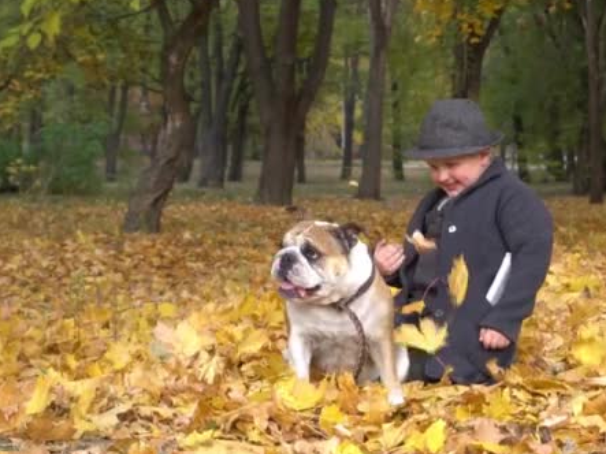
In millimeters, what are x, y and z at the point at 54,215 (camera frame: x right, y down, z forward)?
(-4630, -217, 20580)

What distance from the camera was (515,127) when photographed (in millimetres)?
44337

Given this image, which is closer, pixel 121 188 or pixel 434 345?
pixel 434 345

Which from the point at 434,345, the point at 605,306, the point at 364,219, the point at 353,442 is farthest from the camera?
the point at 364,219

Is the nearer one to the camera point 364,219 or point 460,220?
point 460,220

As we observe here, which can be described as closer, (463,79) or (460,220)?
(460,220)

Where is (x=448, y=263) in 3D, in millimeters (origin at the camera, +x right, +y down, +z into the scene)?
(662, 166, 4977)

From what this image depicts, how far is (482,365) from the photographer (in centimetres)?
484

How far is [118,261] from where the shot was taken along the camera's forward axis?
12628 millimetres

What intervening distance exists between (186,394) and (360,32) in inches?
1482

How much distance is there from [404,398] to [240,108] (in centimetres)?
4155

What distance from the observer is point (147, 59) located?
2743cm

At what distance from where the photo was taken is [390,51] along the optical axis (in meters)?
41.8

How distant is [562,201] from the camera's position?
3159 cm

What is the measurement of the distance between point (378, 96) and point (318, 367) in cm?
2490

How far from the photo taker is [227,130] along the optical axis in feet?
148

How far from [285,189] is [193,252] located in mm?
9249

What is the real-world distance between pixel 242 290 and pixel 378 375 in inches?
179

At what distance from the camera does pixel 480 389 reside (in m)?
4.53

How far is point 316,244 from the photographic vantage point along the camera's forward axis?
4.42m

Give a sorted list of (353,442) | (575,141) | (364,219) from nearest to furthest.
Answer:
1. (353,442)
2. (364,219)
3. (575,141)

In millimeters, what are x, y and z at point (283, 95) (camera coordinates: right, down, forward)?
(-386, -2665, 22124)

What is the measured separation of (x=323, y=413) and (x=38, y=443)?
1.03 metres
